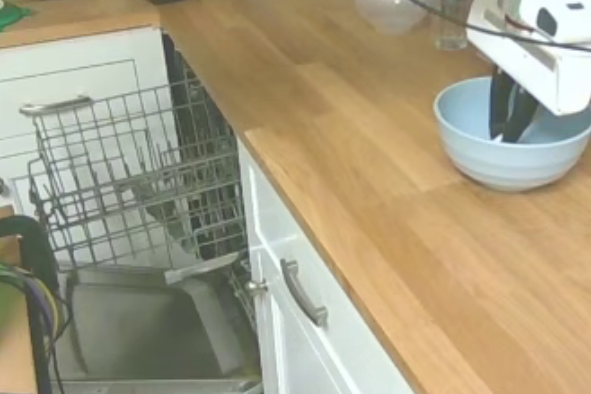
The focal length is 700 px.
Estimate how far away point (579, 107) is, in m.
0.733
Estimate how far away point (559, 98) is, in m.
0.722
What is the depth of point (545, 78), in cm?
74.3
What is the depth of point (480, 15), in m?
0.838
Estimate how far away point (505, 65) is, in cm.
80.5
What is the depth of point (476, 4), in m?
0.841
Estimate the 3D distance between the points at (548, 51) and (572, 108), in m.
0.065
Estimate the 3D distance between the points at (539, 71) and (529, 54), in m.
0.025
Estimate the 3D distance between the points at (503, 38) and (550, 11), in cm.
10.6
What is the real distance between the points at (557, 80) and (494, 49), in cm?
11.8
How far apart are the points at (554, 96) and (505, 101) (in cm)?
11.9
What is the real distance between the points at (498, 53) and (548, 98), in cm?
10.2
